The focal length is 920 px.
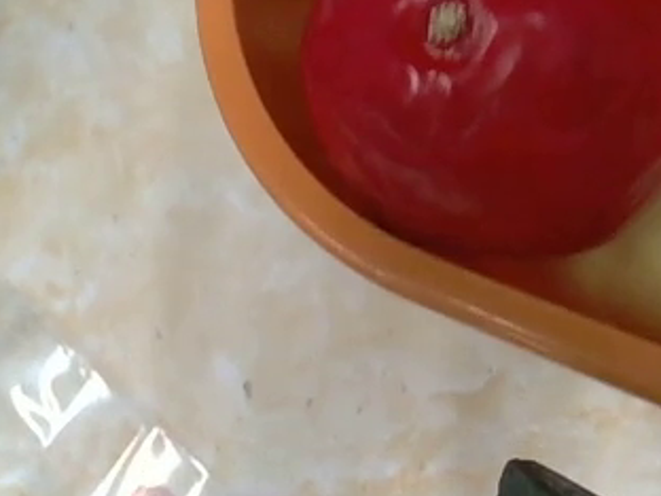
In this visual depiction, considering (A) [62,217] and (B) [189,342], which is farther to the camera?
(A) [62,217]

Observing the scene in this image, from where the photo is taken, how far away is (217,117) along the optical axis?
1.236 feet

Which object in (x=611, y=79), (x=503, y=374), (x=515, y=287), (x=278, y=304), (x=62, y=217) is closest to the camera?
(x=611, y=79)

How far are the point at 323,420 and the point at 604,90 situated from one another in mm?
217

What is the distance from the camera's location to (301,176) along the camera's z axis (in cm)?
17.3

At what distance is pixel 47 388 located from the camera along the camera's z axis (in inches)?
14.82

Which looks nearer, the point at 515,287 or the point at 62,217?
the point at 515,287

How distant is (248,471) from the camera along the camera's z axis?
34.3cm

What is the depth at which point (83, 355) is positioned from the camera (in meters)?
0.374

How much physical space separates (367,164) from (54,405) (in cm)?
25.9

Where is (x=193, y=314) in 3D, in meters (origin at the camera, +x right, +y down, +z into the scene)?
(-0.055, 0.027, 0.363)

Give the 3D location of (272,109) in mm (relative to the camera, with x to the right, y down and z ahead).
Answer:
(-12, -26, 180)

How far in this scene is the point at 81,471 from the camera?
36.4cm

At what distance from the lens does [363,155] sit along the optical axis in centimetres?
16.0

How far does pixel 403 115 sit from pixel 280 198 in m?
0.034

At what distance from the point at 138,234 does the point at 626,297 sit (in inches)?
9.65

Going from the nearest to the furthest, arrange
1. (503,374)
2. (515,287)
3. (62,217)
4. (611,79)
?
(611,79) < (515,287) < (503,374) < (62,217)

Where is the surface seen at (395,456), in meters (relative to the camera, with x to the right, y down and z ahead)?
(0.023, 0.075, 0.328)

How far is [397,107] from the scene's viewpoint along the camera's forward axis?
0.495 feet

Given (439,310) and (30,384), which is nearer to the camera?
(439,310)

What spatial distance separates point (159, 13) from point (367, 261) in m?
0.262

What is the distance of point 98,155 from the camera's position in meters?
0.390

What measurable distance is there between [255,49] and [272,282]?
0.179 metres
